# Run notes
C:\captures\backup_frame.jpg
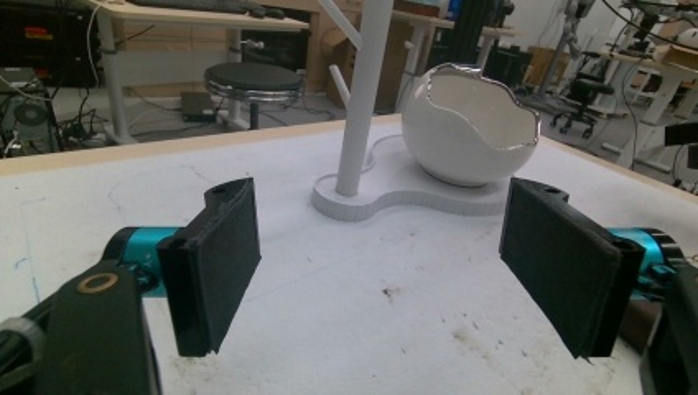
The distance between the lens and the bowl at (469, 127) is 11.9 inches.
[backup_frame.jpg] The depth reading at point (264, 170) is 13.8 inches.
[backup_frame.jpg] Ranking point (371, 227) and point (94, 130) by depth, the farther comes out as point (94, 130).
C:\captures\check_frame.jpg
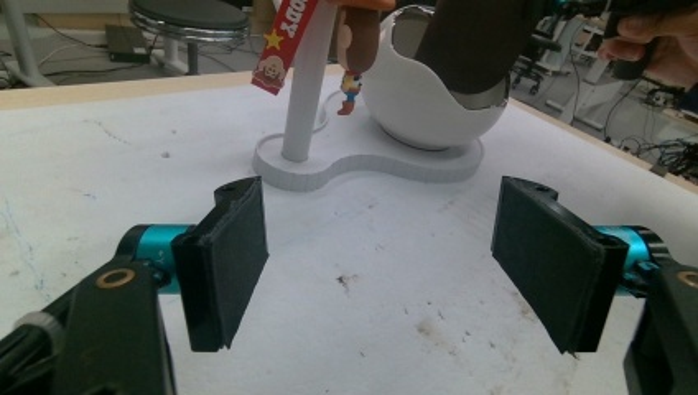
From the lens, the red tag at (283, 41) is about 8.0 inches away.
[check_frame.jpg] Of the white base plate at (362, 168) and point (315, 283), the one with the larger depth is the white base plate at (362, 168).
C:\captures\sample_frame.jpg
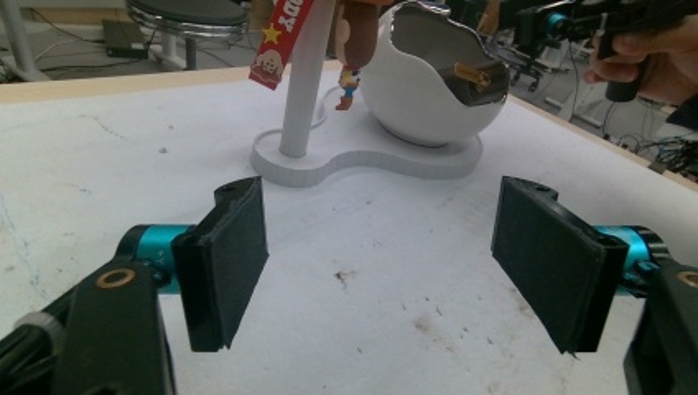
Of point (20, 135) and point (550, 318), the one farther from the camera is point (20, 135).
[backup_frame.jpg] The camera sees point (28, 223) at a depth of 9.3 inches.
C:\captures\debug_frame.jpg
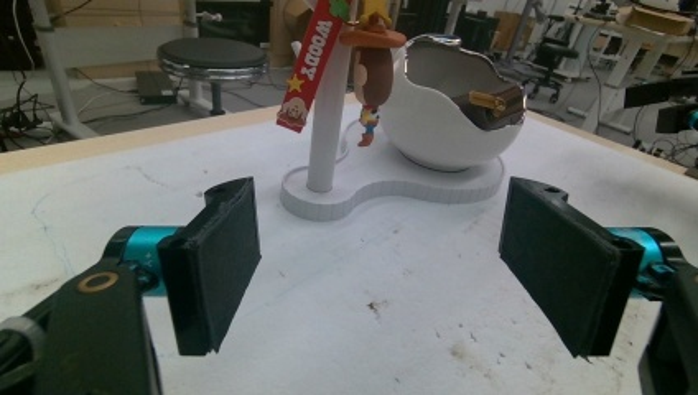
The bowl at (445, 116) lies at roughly 10.9 inches from the camera.
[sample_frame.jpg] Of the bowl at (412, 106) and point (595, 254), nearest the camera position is point (595, 254).
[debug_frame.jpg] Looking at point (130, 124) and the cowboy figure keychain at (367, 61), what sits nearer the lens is the cowboy figure keychain at (367, 61).
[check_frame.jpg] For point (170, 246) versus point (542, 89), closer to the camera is point (170, 246).
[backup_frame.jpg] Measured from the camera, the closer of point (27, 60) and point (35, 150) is point (35, 150).
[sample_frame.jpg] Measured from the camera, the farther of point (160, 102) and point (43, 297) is point (160, 102).
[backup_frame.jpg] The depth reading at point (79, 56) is 80.3 inches.
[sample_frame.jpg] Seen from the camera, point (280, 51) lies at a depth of 8.1 inches.
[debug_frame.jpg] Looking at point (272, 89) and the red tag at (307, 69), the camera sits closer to the red tag at (307, 69).
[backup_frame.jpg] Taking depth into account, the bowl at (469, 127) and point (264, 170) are 7.7 inches apart.
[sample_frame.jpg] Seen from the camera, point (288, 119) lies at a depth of 9.7 inches.
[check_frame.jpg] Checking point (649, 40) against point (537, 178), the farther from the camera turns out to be point (537, 178).
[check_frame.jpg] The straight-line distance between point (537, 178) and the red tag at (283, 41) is 11.7 inches.
